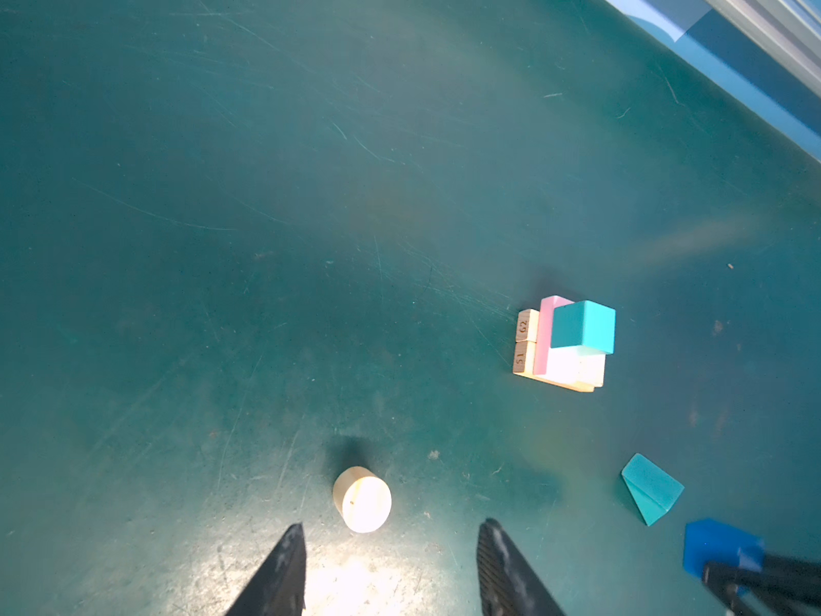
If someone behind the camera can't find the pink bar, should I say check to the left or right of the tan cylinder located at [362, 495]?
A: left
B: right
B
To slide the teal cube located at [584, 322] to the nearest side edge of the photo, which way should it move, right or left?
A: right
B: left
A
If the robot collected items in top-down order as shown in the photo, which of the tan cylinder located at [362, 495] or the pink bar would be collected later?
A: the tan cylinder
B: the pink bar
A
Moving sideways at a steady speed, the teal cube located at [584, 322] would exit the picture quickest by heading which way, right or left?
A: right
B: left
A
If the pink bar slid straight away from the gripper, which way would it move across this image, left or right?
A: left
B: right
B
